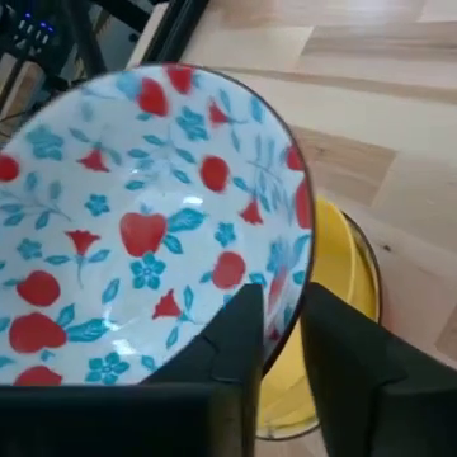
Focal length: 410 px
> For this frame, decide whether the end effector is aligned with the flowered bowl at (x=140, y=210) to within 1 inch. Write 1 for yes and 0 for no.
0
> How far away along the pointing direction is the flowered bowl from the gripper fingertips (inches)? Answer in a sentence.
Depth-wise, along the approach, the flowered bowl lies in front of the fingers by 2.4 inches.
